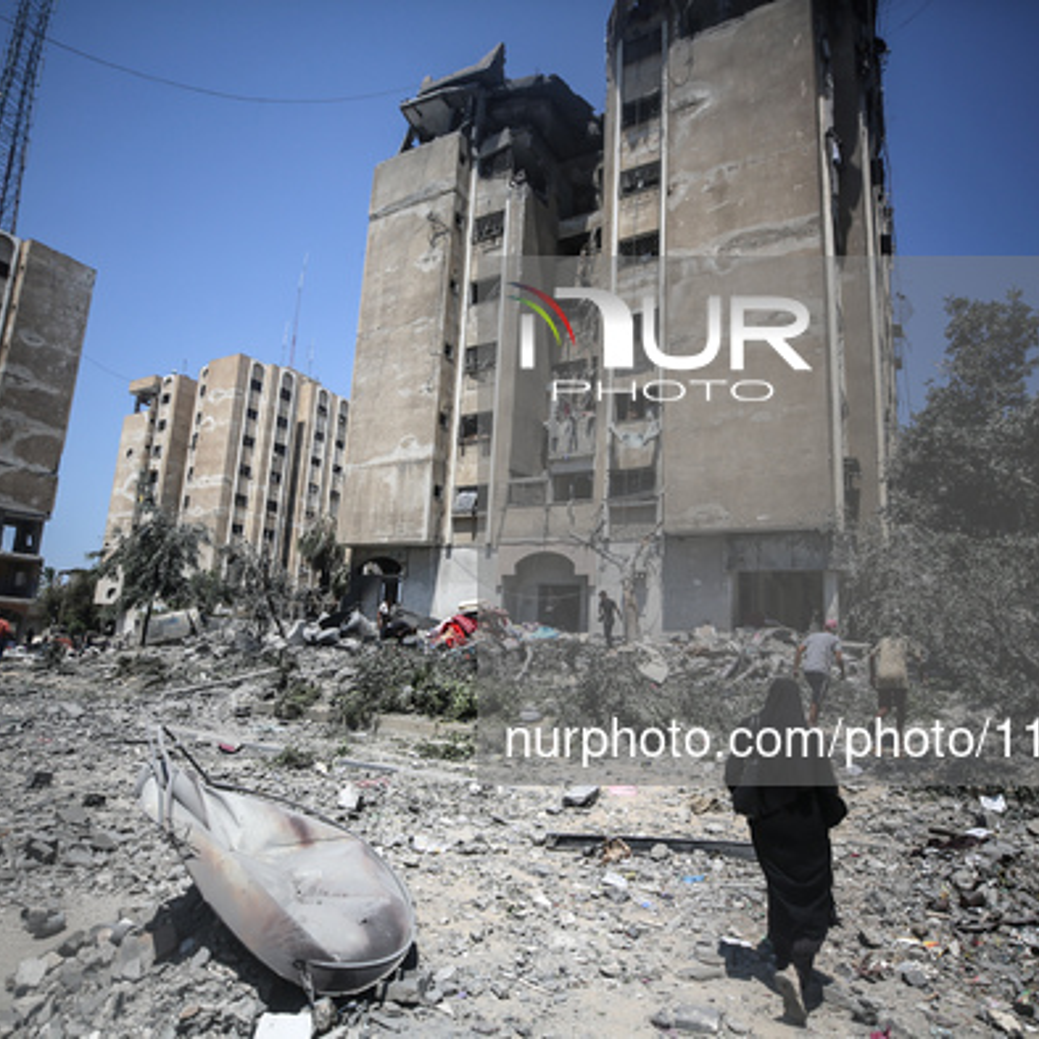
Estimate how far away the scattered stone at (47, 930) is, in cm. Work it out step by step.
Endpoints: (21, 925), (68, 925)
Physical span: about 25.9 cm
Span in the image = 68 - 21 = 47 px
Focal length: about 640 px
Distance from the camera = focal length * physical span / span in the image = 640 * 25.9 / 47 = 352.7 cm
